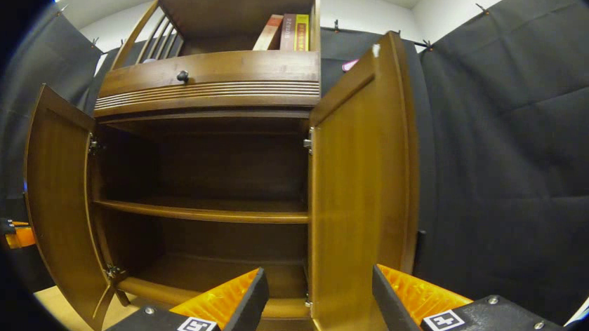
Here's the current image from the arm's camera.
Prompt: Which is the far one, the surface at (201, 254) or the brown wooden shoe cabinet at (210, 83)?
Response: the surface at (201, 254)

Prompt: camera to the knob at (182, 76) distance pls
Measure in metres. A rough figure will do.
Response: 0.39 metres

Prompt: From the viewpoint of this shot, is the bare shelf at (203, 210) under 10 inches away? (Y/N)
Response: N

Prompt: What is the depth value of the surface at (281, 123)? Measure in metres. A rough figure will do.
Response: 0.51 metres

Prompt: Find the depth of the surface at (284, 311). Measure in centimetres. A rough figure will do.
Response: 43 centimetres

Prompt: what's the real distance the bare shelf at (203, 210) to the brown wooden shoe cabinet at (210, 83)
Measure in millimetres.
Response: 298 millimetres

